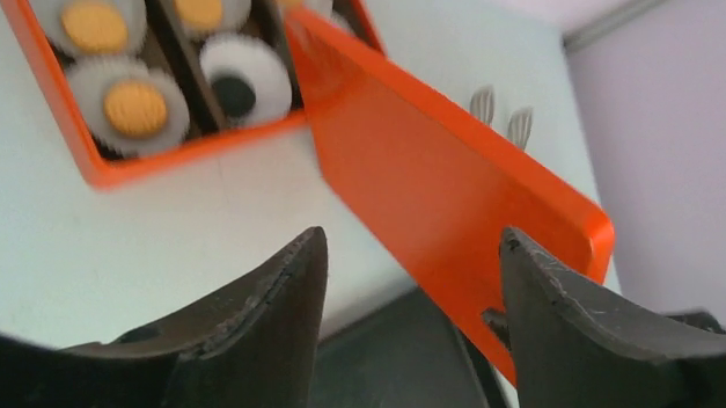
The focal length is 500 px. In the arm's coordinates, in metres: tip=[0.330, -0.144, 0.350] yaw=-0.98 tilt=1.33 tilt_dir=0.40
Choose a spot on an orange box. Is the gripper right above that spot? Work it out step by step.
Orange box: pixel (191, 154)
Going straight down, the gripper lands at: (155, 324)
Error right in the image: about -0.005 m (as if seen from straight overhead; perspective puts the point's pixel right of the landing spot)
Error up in the image: about 0.134 m
Image right, in the arm's axes = (cos(yaw), sin(yaw)) = (cos(-0.98), sin(-0.98)) = (0.557, -0.830)
Image up, in the arm's axes = (-sin(yaw), cos(yaw)) = (0.830, 0.557)
Move = error right * image right + error up * image up = -0.005 * (0.557, -0.830) + 0.134 * (0.830, 0.557) = (0.108, 0.079) m
Target = tip + move = (0.330, -0.144) + (0.108, 0.079) = (0.438, -0.065) m
Length of the move = sqrt(0.108^2 + 0.079^2) = 0.134 m
Lined up (within 0.02 m)? 0.134 >= 0.02, so no
